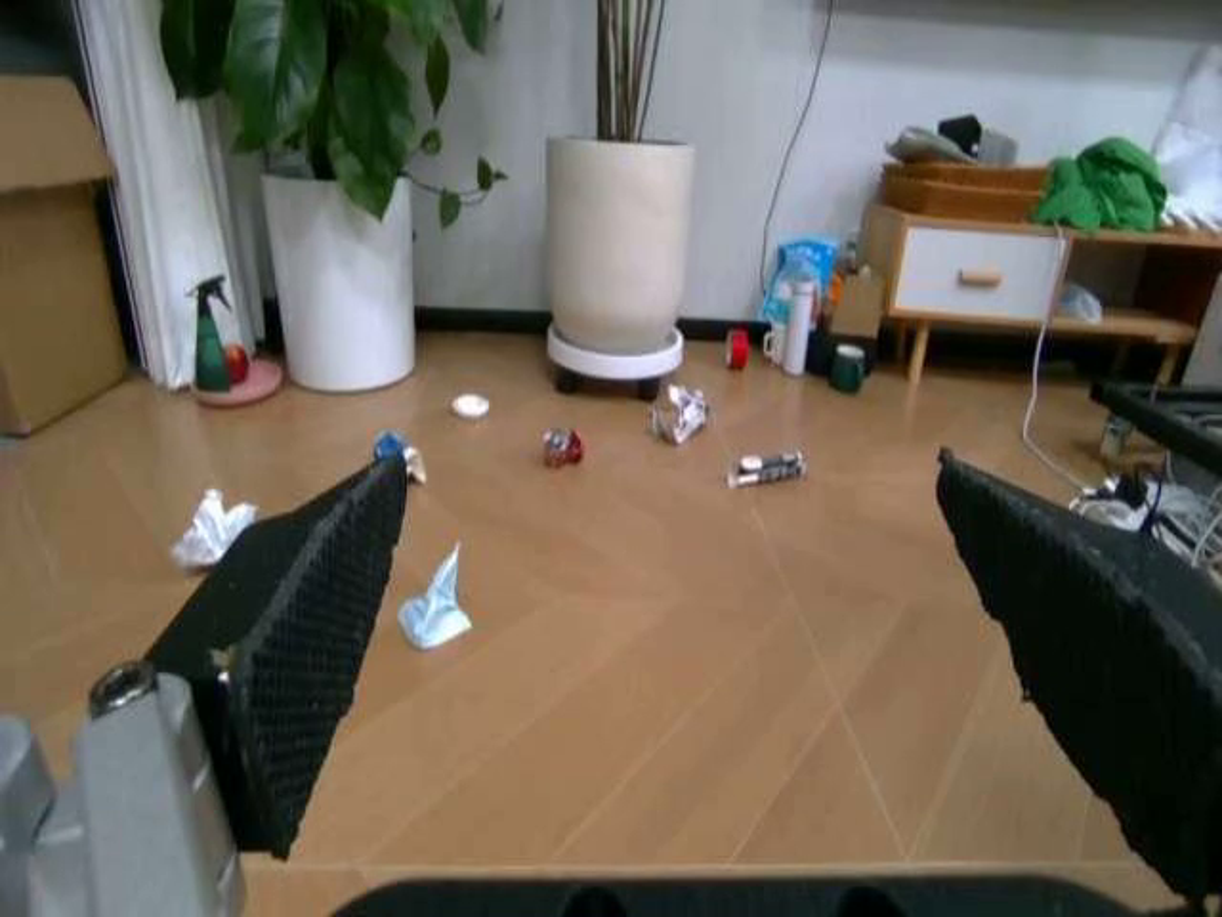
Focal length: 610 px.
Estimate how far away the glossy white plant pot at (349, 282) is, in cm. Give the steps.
Actual size ≈ 33.9 cm
Edges: (276, 284), (411, 281)
Size in the image = √((411 − 276)² + (284 − 281)²) = 135 px
Depth = focal length × actual size ÷ size in the image = 610 × 33.9 ÷ 135 = 153.2 cm
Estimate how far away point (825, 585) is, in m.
1.08
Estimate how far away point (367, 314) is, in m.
1.60
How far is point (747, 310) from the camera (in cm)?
212.4
